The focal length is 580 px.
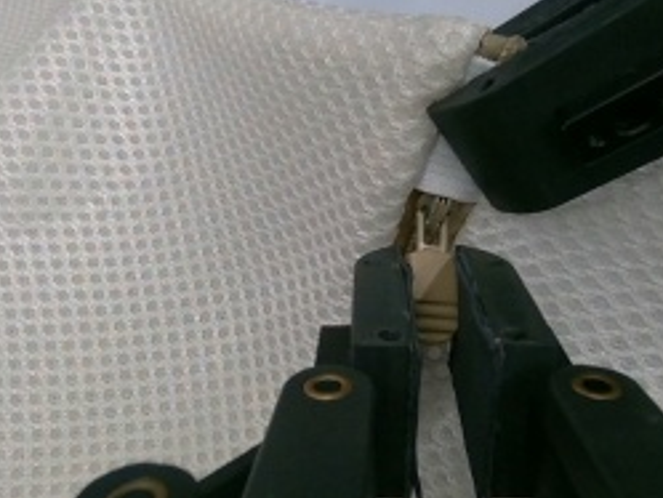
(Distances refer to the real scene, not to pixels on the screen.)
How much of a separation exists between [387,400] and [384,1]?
0.165 meters

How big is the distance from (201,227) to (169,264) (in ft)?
0.040

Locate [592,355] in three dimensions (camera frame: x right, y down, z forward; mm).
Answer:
(55, 22, 118)

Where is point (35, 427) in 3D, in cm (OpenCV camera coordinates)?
(-6.1, 3.7, 12.3)

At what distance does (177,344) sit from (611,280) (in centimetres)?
9.7

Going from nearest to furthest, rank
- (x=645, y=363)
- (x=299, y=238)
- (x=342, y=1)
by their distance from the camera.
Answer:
(x=645, y=363), (x=299, y=238), (x=342, y=1)

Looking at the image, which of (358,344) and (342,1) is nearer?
(358,344)

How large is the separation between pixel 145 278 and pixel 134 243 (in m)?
0.010

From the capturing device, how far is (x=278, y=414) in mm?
66

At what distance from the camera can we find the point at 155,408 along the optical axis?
125 mm

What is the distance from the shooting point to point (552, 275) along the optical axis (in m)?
0.124

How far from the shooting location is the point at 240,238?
0.476 ft

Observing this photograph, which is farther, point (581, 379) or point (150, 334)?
point (150, 334)

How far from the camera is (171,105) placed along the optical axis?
0.155 metres

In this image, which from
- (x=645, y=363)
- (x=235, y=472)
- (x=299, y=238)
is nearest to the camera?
(x=235, y=472)

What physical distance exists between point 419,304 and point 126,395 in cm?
7.0

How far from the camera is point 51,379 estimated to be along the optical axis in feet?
0.424

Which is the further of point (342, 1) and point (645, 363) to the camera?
point (342, 1)

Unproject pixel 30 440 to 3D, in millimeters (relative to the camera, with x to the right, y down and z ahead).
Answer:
(-62, 40, 122)

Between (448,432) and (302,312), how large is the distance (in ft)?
0.157

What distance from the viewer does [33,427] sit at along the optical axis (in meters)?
0.123

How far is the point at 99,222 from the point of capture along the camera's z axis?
14.8cm

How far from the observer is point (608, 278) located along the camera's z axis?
120mm
